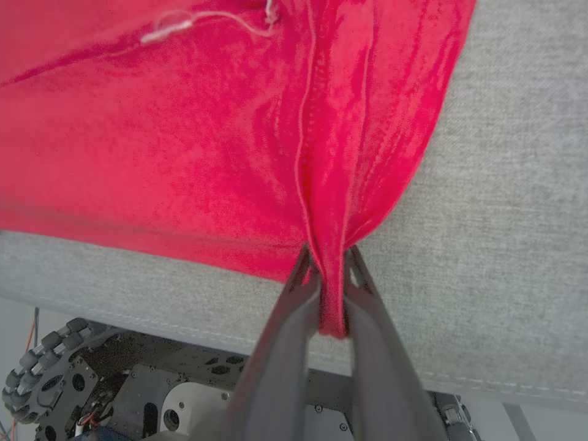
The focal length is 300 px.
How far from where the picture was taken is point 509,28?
0.303 feet

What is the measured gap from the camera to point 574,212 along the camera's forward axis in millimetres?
91

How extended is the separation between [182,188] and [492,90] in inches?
4.94

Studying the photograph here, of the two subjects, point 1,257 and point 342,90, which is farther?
point 1,257

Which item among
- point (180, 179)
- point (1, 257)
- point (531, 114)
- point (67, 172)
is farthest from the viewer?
point (1, 257)

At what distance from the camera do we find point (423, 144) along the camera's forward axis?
0.103m

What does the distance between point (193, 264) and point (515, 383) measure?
14.1 cm

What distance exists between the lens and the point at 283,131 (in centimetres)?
11.5

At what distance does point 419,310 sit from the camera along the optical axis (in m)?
0.112

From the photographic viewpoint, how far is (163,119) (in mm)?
135

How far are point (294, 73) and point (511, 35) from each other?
2.92 inches

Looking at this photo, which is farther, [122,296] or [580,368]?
[122,296]

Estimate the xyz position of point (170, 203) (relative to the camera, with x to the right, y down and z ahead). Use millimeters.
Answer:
(-54, -8, 139)

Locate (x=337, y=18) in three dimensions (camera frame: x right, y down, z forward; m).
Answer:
(0.015, -0.068, 0.100)

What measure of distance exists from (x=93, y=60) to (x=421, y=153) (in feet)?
0.492

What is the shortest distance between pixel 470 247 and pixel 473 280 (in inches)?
0.48

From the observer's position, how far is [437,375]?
11.2cm

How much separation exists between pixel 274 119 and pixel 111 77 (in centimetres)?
8.2

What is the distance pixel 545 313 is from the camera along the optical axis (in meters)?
0.098

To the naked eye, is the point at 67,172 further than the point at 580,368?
Yes

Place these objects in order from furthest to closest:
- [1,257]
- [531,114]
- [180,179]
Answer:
[1,257], [180,179], [531,114]

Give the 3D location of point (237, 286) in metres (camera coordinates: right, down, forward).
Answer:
(-0.025, 0.030, 0.139)

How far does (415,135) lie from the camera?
4.06 inches
